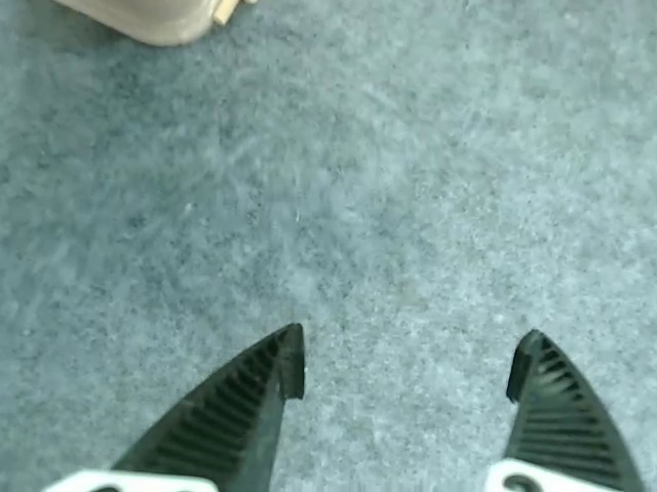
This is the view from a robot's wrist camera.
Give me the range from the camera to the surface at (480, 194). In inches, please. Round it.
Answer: 7 inches.
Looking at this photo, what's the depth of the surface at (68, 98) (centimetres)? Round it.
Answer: 15 centimetres.
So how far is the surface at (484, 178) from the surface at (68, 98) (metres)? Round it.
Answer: 0.15 metres.
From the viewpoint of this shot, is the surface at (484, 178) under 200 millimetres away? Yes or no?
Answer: Yes.
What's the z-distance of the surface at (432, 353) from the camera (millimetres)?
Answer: 161 millimetres.
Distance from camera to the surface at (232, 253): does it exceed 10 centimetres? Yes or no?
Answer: Yes.
